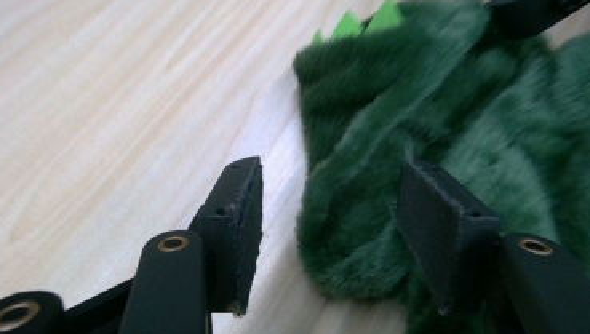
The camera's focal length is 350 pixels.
[INFO] the surface at x=234, y=66 distance from lens (centimeters): 18
[INFO] the surface at x=477, y=210 camera range (centimeters): 7
[INFO] the surface at x=512, y=138 vs the surface at x=179, y=83 nearer camera: surface at x=512, y=138
[INFO] camera range to the surface at x=451, y=109 (centimeters): 13
